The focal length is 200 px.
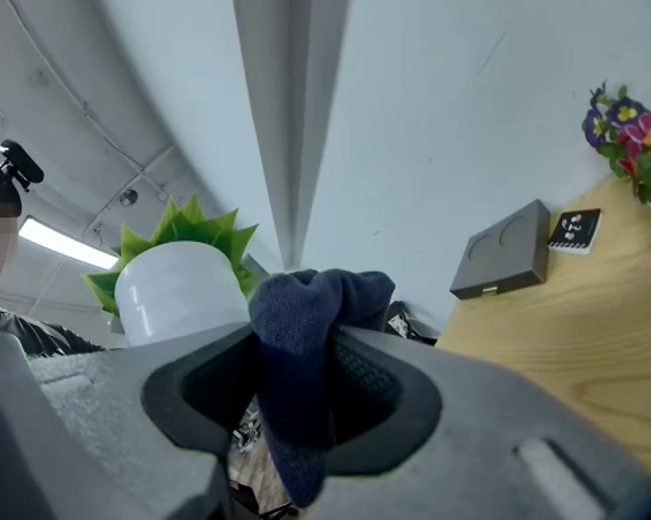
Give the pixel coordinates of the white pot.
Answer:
(179, 286)

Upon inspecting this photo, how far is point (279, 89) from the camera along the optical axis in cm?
44.4

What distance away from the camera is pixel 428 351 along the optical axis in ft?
0.254

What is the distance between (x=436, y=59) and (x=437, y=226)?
462 millimetres

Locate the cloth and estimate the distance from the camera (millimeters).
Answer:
[300,341], 97 millimeters

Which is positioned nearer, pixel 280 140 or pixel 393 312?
pixel 280 140

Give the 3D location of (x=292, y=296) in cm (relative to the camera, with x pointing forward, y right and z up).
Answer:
(9.8, -1.6, -1.8)

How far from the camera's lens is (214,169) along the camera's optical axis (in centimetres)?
117.5

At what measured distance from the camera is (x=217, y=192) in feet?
5.869

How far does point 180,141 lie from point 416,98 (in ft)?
5.724

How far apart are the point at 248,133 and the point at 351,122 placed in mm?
329

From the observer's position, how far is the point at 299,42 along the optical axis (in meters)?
0.326

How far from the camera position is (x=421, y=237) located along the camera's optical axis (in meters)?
0.695

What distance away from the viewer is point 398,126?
411 mm

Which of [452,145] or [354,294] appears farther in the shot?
[452,145]

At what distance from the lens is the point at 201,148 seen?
996 millimetres

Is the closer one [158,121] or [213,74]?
[213,74]

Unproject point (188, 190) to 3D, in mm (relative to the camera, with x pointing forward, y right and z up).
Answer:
(2191, -1782, 876)

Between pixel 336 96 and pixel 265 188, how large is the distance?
51.7 centimetres
